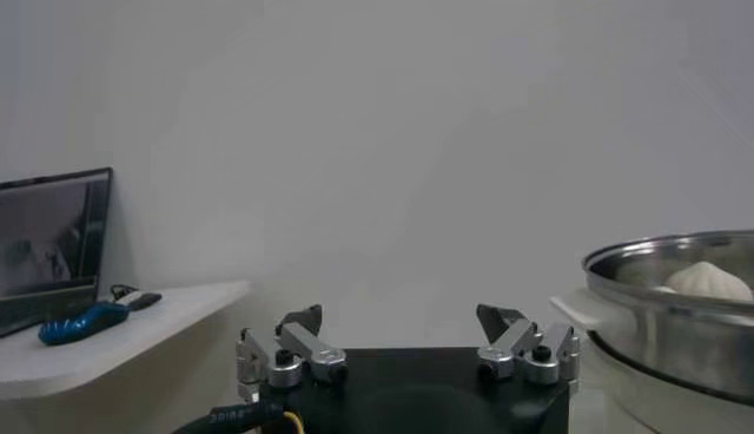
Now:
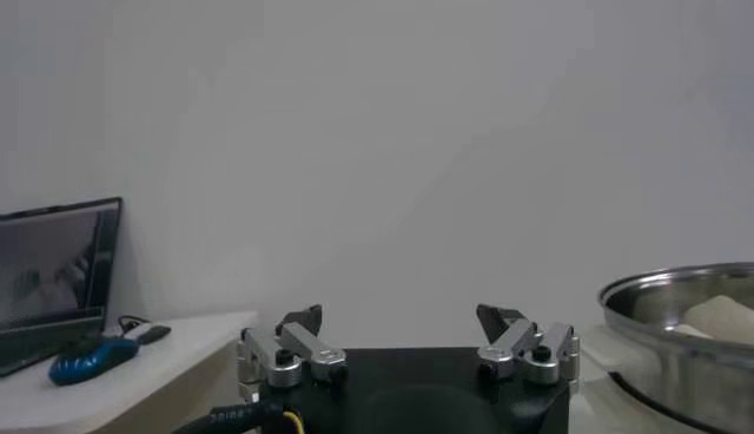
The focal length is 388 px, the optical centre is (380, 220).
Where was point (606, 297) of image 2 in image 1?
[589, 264]
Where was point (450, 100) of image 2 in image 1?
[442, 69]
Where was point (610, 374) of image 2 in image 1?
[588, 333]
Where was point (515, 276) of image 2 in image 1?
[504, 247]
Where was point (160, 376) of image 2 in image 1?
[149, 338]
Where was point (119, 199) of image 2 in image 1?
[109, 170]
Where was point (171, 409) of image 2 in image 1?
[165, 377]
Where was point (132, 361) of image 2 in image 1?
[123, 324]
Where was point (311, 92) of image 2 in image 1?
[301, 60]
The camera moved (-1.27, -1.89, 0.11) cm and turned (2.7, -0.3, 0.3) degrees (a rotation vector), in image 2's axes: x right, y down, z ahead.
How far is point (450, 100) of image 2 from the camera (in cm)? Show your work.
Match in image 1: (442, 69)
Lens distortion: small
Corrected for the turn = (442, 69) rotated by (-2.7, 0.3, -0.3) degrees = (442, 89)
Shift in y = 89 - 100 = -11 px
Pixels from centre = 89 - 220 = -131 px
Depth = (focal length * move down - pixels from centre * move ahead) / shift = (388 * (-1.89) - (-131) * 0.11) / (-11) = (-733.32 - (-14.41)) / (-11) = -718.91 / (-11) = 65.4 cm
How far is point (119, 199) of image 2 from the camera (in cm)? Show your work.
Match in image 1: (109, 170)
Lens distortion: small
Corrected for the turn = (109, 170) rotated by (-2.7, 0.3, -0.3) degrees = (113, 190)
Shift in y = 190 - 199 = -9 px, too small to triangulate
Depth: about 70.2 cm
